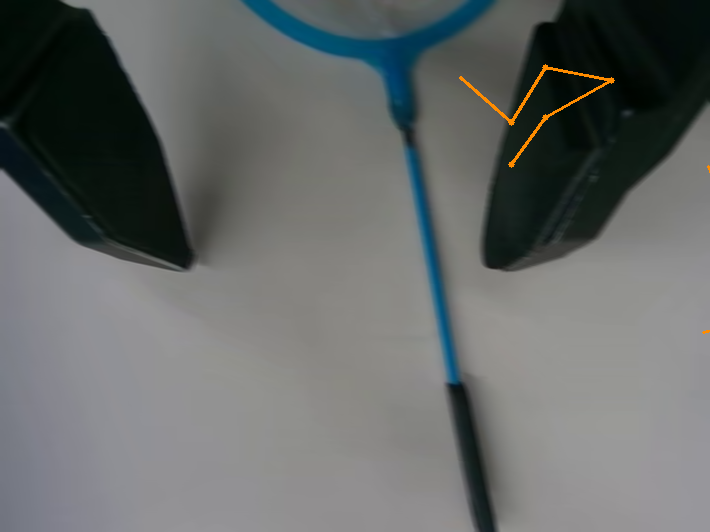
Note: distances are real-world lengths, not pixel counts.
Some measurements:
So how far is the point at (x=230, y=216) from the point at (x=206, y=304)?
Around 2.2 centimetres.
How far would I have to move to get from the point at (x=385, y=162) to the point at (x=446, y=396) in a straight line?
The distance is about 5.8 centimetres.
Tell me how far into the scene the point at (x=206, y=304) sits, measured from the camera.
Around 10.5 centimetres.
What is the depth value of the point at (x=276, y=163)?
10.2 centimetres.
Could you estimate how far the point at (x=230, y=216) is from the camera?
Approximately 10.3 centimetres.
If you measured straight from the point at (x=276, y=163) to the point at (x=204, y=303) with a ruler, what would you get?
It's about 3.8 centimetres.
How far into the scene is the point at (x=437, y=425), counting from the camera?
The depth is 10.5 centimetres.
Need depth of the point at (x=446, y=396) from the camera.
10.5 centimetres or so.
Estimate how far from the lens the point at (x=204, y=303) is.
10.5 centimetres.
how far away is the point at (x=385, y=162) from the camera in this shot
It's roughly 10.2 centimetres from the lens.
